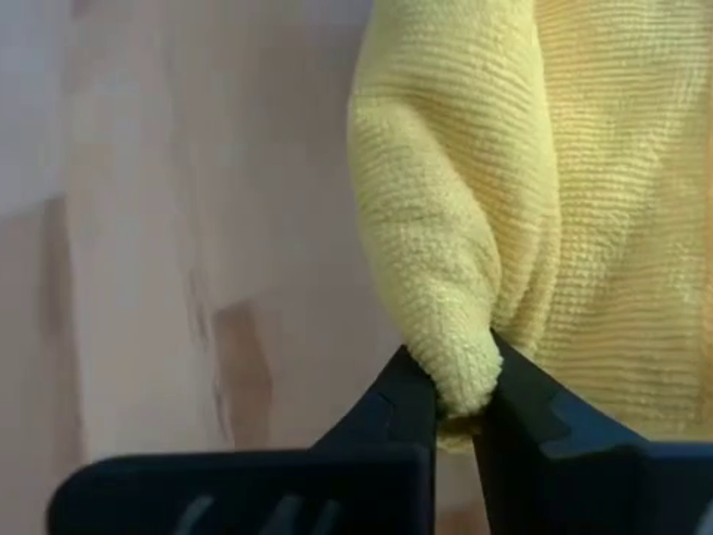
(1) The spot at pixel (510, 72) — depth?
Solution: 10.3 centimetres.
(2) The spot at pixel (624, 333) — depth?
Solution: 10.1 centimetres.
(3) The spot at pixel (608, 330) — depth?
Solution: 10.3 centimetres.
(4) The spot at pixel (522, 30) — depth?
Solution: 10.4 centimetres.
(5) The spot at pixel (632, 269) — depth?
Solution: 10.5 centimetres.
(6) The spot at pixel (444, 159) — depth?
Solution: 10.3 centimetres.
